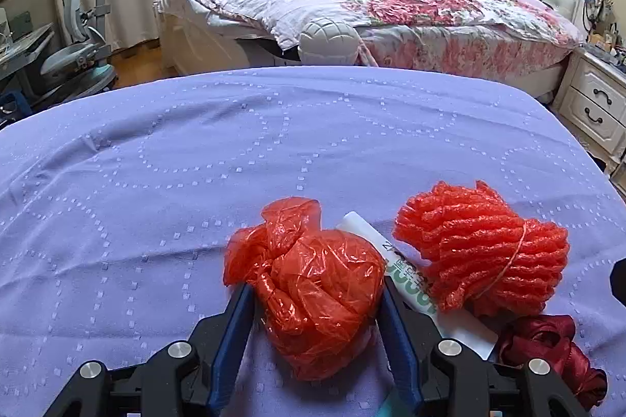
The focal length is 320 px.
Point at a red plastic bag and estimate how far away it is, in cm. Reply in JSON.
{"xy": [316, 282], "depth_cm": 10.4}
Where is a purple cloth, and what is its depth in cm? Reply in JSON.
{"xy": [79, 237], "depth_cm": 15.4}
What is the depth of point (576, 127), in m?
1.249
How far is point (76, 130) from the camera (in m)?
0.232
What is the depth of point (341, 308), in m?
0.098
